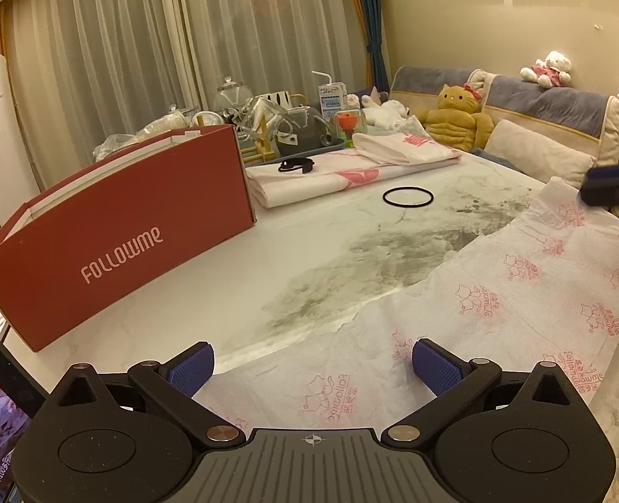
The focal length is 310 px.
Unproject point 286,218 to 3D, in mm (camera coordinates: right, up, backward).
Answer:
(-23, 34, -316)

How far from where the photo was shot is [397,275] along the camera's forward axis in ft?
0.70

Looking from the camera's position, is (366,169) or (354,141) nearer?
(366,169)

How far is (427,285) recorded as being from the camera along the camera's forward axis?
0.19 metres

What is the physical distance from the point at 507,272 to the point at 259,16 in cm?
223.7

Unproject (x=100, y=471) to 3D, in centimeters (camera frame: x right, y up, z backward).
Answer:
(-4.2, -4.3, -3.9)

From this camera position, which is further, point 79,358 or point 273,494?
point 79,358

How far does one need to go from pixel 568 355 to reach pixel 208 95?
87.71 inches

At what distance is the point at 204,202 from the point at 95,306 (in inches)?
5.54

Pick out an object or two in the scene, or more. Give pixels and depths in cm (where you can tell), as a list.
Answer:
- small black clip [297,166]: 41.3 cm
- red box [119,228]: 22.4 cm
- marble-patterned table [239,281]: 23.6 cm
- sofa [553,104]: 92.7 cm
- thin black ring [407,197]

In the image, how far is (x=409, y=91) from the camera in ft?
5.77

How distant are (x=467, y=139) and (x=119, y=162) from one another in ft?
4.74

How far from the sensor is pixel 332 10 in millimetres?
1754

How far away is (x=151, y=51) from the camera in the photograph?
1553 mm

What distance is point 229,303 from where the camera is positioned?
21.6 cm

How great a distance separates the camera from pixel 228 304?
0.708 feet

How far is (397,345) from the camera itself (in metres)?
0.15
